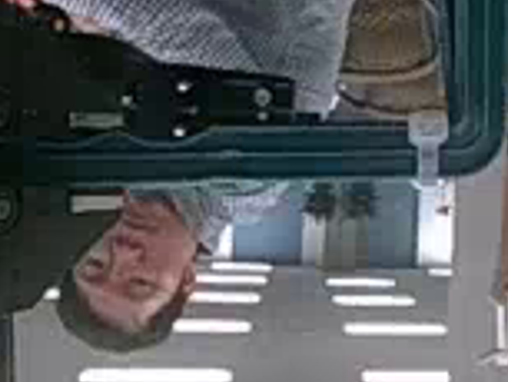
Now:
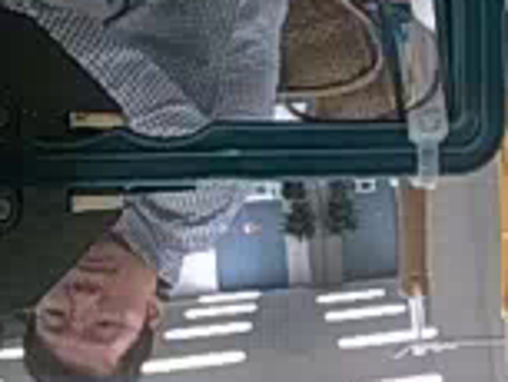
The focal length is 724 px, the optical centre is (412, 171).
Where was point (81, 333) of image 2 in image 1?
[116, 287]
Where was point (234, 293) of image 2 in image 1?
[245, 264]
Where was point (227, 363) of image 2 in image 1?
[231, 332]
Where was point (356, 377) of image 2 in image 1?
[359, 363]
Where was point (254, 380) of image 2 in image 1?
[256, 352]
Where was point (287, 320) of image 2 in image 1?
[295, 297]
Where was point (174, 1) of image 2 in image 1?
out of view
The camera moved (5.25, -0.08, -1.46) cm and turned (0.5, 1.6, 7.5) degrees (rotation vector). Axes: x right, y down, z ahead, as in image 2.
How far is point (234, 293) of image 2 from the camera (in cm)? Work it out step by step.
Same point in image 1: (245, 264)
Lens distortion: small
With the camera's turn undone = (245, 264) rotated by (-0.5, -1.6, -7.5) degrees = (238, 294)
Parallax in x = 238 - 234 = 4 px, too small to triangulate
Depth by eye ≈ 434.4 cm
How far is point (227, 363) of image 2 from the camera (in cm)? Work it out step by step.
Same point in image 1: (231, 332)
Lens distortion: small
With the camera's turn undone = (231, 332) rotated by (-0.5, -1.6, -7.5) degrees = (232, 364)
Parallax in x = 232 - 227 = 5 px, too small to triangulate
Depth by eye ≈ 384.0 cm
